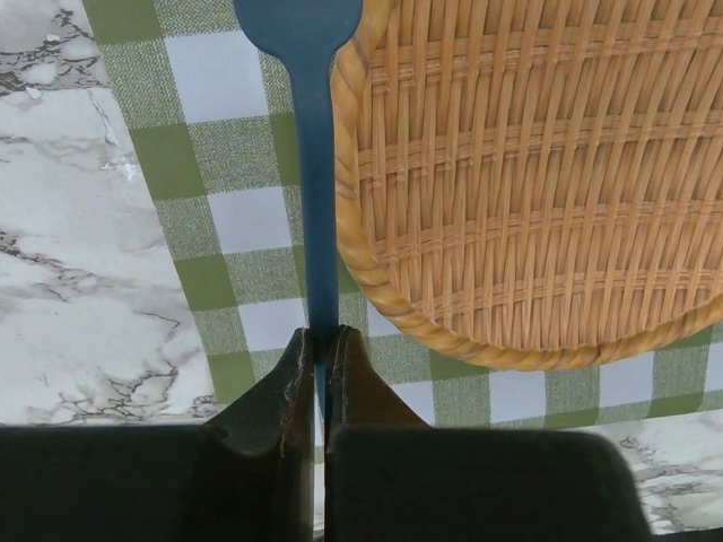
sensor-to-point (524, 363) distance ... 19.0 centimeters
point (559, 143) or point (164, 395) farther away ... Point (164, 395)
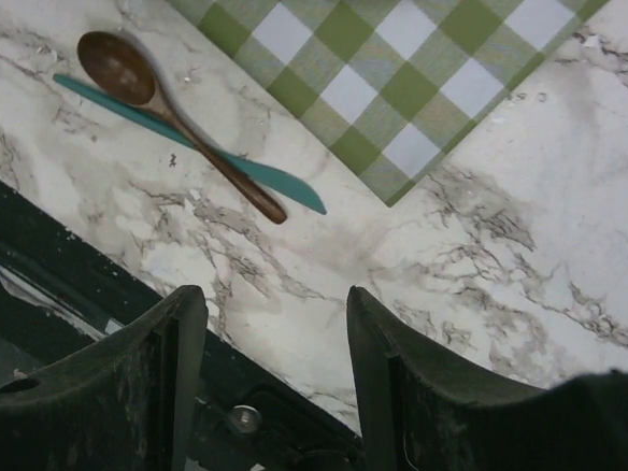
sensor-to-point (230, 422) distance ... 39.5 centimeters
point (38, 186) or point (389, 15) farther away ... Point (38, 186)
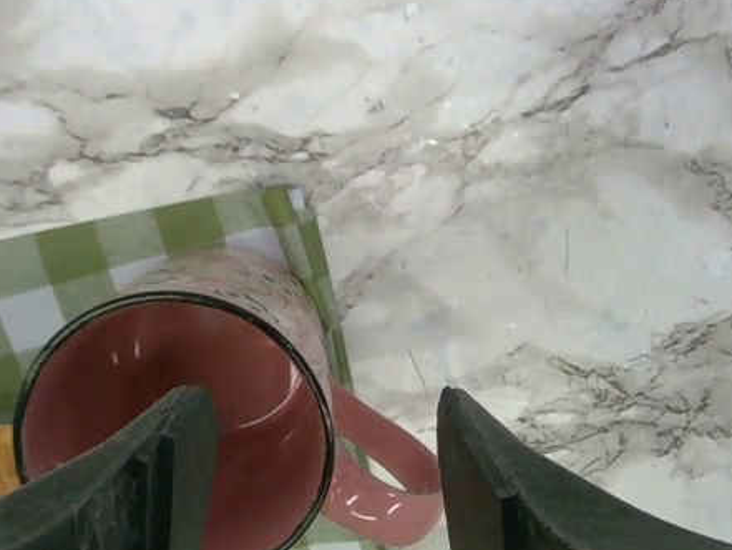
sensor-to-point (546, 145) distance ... 30.9 centimeters
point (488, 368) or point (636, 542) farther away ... Point (488, 368)
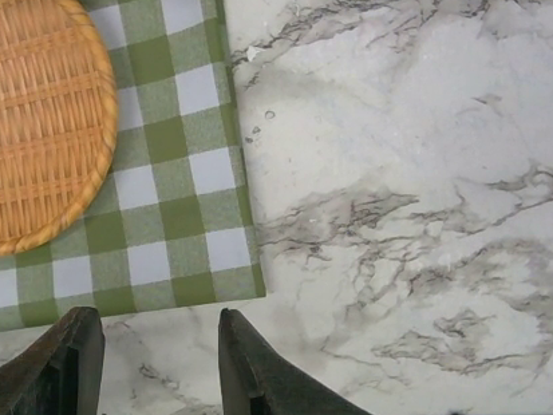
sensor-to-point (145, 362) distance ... 37.7 centimeters
